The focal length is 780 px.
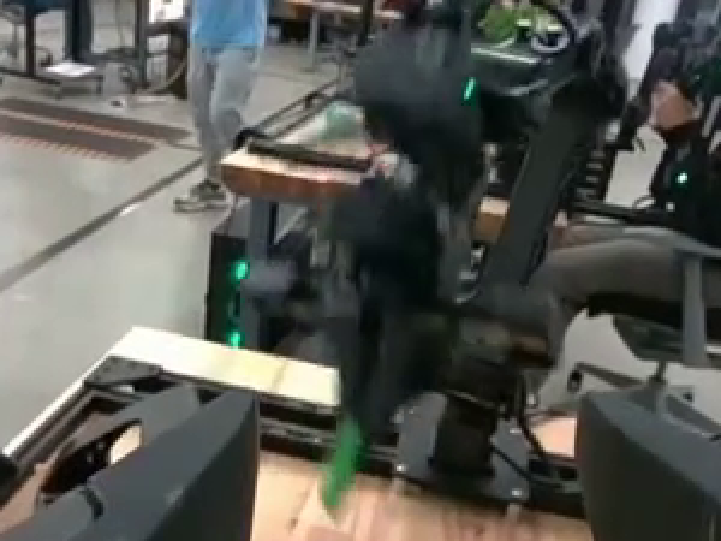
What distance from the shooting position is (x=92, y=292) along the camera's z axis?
3.05 meters

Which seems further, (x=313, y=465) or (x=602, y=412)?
(x=313, y=465)

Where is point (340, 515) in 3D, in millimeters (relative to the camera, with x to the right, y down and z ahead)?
(-18, 217, 683)

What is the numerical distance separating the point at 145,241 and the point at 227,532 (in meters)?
3.65

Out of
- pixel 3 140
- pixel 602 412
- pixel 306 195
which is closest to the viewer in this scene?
pixel 602 412

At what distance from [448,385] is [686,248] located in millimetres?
1325

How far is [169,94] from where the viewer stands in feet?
20.33

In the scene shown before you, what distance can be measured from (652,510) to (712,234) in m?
1.93

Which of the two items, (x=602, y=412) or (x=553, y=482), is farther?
(x=553, y=482)

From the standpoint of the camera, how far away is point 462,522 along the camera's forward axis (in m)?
0.69

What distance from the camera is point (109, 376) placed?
80.1 cm

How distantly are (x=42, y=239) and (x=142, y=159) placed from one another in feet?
4.83

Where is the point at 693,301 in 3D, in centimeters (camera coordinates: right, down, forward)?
(80.1, 7.6, 186.7)

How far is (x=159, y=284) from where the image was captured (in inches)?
125.08

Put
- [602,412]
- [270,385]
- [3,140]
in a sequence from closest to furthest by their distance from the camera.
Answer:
[602,412]
[270,385]
[3,140]

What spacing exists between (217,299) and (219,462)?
2256mm

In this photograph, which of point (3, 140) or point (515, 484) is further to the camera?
point (3, 140)

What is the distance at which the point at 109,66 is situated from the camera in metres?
5.90

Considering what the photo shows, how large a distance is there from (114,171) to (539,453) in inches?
163.52

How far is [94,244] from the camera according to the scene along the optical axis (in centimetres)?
348.8

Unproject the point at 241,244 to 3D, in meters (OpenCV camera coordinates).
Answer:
(-0.339, -0.074, 2.223)

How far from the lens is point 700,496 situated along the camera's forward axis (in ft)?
0.25

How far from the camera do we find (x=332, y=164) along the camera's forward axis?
1.90 metres
